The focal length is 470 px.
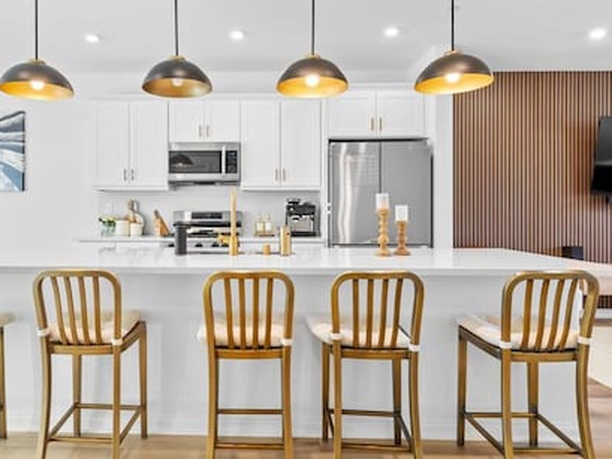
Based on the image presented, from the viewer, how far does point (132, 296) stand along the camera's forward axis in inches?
92.0

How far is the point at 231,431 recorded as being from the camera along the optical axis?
7.79ft

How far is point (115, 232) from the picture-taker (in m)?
4.64

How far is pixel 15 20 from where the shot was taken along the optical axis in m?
3.49

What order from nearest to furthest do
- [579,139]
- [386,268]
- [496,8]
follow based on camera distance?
[386,268] < [496,8] < [579,139]

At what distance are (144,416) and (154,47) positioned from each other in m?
3.24

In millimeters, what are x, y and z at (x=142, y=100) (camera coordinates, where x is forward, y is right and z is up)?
(4577, -1643, 1292)

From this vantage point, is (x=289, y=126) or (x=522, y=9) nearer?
(x=522, y=9)

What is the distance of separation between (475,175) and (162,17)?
3540 millimetres

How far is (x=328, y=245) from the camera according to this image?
4552 mm

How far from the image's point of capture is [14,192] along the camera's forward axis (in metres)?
4.79

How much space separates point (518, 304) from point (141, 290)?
6.19 ft

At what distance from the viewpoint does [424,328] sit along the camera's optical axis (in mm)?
2475

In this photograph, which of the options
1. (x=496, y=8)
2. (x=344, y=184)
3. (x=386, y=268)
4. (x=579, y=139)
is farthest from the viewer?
(x=579, y=139)

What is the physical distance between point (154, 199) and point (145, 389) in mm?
3001

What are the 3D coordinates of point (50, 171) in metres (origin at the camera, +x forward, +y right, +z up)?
(4.83, -2.78, 0.63)

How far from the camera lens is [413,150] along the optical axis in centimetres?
463

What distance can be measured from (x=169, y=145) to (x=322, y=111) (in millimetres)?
1552

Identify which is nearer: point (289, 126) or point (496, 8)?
point (496, 8)

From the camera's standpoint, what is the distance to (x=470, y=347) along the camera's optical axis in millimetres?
2504

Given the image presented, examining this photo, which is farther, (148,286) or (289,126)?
(289,126)

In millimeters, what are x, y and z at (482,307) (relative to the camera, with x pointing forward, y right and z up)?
(2506, 873, -393)

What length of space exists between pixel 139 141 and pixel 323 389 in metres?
3.34
